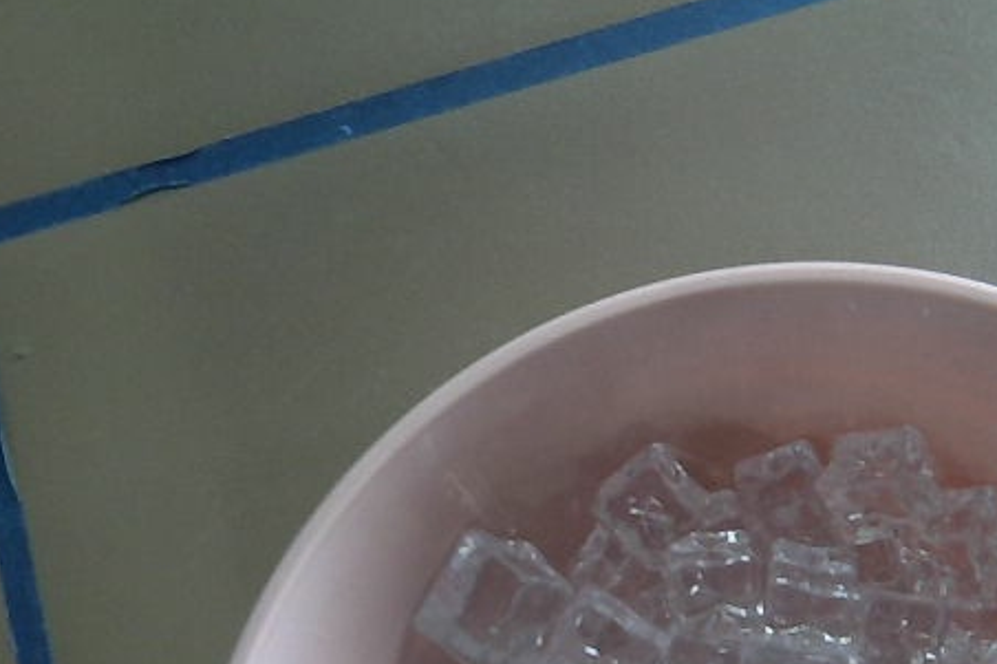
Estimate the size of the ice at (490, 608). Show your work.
Physical span: about 2.9 cm
Opposite edges: (459, 659), (530, 545)
Span in pixels = sqrt((530 - 459)^2 + (659 - 545)^2) = 134 px
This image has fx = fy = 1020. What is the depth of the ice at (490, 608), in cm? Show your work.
Depth = focal length * physical span / span in pixels = 1020 * 2.9 / 134 = 22.1 cm
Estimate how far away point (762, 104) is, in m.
0.274
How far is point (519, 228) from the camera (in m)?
0.275
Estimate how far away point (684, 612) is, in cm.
22.1
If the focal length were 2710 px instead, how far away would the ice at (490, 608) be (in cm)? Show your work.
Depth = focal length * physical span / span in pixels = 2710 * 2.9 / 134 = 58.6 cm
